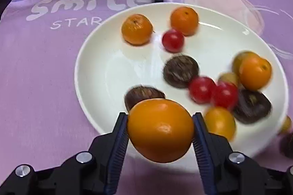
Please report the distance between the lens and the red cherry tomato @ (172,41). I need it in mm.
That's 270 mm.
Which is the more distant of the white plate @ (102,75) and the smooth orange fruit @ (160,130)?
I think the white plate.
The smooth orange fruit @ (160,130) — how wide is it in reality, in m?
0.04 m, roughly.
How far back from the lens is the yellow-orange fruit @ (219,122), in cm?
It's roughly 18 cm from the lens.
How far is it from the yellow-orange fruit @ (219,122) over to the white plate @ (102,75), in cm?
About 15 cm apart.
